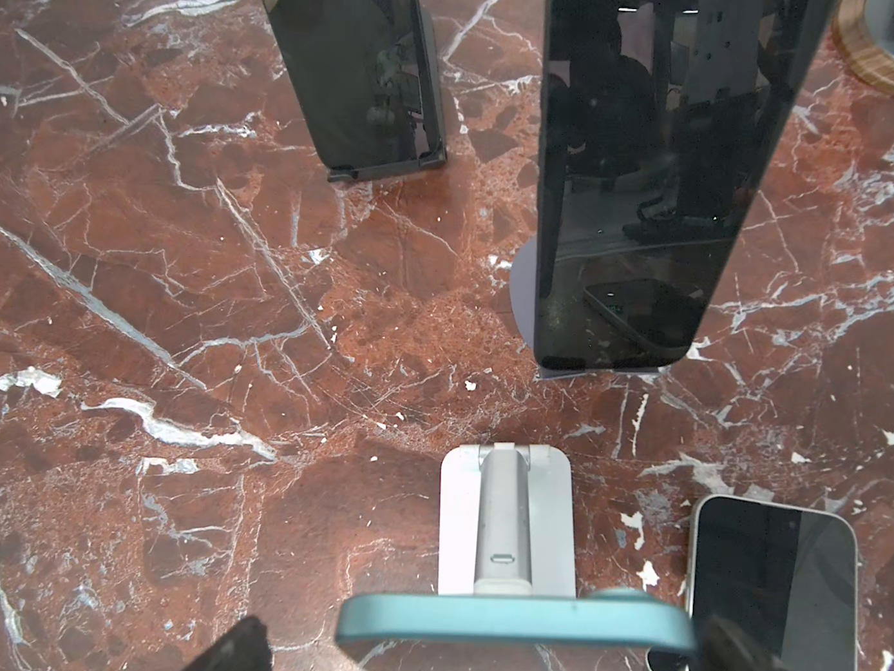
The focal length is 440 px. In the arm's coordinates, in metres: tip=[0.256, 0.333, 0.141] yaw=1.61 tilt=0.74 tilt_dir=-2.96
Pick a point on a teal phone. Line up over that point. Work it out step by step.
Teal phone: at (513, 619)
Going straight down, the gripper lands at: (473, 639)
Gap right in the image ≈ 0.009 m
Gap up in the image ≈ 0.007 m
Image right, in the arm's axes = (cos(yaw), sin(yaw)) = (cos(1.61), sin(1.61)) = (-0.039, 0.999)
Image up, in the arm's axes = (-sin(yaw), cos(yaw)) = (-0.999, -0.039)
Move = gap right × image right + gap up × image up = 0.009 × (-0.039, 0.999) + 0.007 × (-0.999, -0.039) = (-0.007, 0.009) m
New position = tip + move = (0.256, 0.333) + (-0.007, 0.009) = (0.249, 0.342) m
Distance to move = √((-0.007)² + 0.009²) = 0.011 m
Lined up already (within 0.02 m)? 0.011 < 0.02, so yes
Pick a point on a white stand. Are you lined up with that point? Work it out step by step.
White stand: at (505, 523)
Going straight down, the gripper lands at: (473, 639)
Gap right in the image ≈ 0.002 m
Gap up in the image ≈ 0.021 m
Image right, in the arm's axes = (cos(yaw), sin(yaw)) = (cos(1.61), sin(1.61)) = (-0.039, 0.999)
Image up, in the arm's axes = (-sin(yaw), cos(yaw)) = (-0.999, -0.039)
Move = gap right × image right + gap up × image up = 0.002 × (-0.039, 0.999) + 0.021 × (-0.999, -0.039) = (-0.021, 0.001) m
New position = tip + move = (0.256, 0.333) + (-0.021, 0.001) = (0.235, 0.334) m
Distance to move = √((-0.021)² + 0.001²) = 0.021 m
Lined up (within 0.02 m)? 0.021 ≥ 0.02, so no
